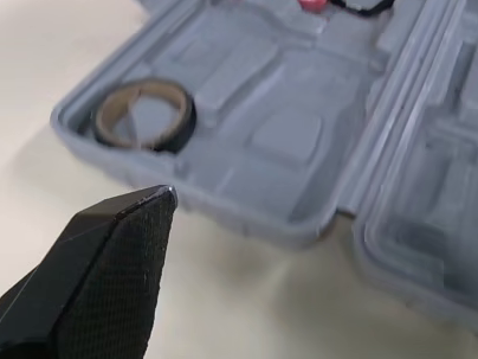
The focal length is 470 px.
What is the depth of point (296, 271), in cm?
17.0
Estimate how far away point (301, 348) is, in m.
0.153
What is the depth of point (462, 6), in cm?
25.0
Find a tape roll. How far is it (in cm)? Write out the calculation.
Position in the image: (117, 106)
Edges: (94, 116), (195, 116)
Size in the image = 195 − 94 = 101 px
True size ≈ 4.3 cm
Depth = focal length × true size / size in the image = 470 × 4.3 / 101 = 20.0 cm
